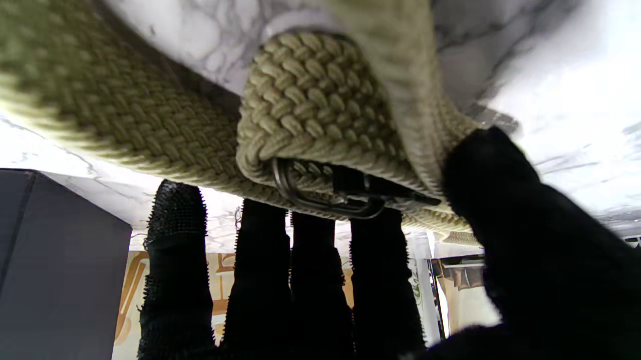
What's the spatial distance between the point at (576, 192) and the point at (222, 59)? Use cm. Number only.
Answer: 30.0
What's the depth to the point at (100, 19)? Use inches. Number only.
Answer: 2.5
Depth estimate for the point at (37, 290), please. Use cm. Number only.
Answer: 13.9
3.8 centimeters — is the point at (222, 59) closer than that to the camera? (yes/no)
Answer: no
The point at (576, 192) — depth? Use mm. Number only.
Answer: 233
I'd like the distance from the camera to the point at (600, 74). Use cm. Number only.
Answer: 9.0
